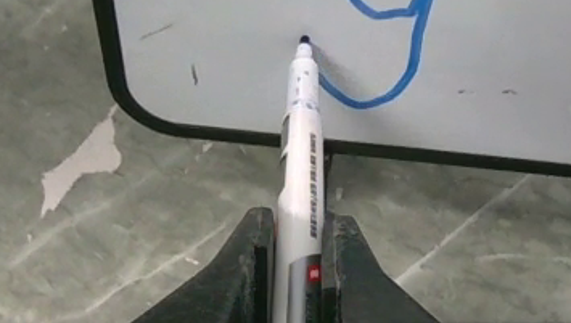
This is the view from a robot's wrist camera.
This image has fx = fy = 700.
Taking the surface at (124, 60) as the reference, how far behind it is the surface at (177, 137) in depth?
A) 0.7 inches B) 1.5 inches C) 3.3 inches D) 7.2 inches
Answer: B
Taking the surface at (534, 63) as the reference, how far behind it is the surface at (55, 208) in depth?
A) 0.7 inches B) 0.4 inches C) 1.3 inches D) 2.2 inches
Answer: D
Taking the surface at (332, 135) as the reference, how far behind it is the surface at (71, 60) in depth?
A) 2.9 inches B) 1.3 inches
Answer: B
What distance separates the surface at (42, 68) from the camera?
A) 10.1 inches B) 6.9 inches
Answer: A
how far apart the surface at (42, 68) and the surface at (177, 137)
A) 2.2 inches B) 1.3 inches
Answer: A
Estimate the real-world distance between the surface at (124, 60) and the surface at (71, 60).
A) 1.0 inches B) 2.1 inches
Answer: B
